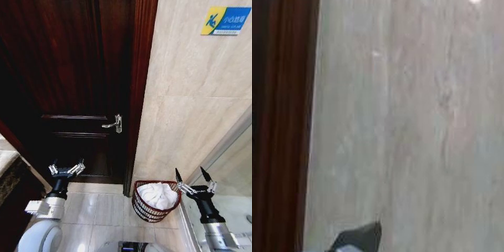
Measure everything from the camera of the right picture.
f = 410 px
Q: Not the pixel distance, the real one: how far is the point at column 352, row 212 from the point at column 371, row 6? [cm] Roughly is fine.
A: 17
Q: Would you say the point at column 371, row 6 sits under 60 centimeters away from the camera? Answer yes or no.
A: yes
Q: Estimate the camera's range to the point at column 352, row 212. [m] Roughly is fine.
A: 0.45
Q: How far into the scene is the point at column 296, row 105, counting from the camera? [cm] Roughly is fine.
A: 45
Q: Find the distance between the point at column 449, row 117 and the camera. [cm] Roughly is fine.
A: 42
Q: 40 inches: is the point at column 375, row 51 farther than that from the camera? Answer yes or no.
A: no
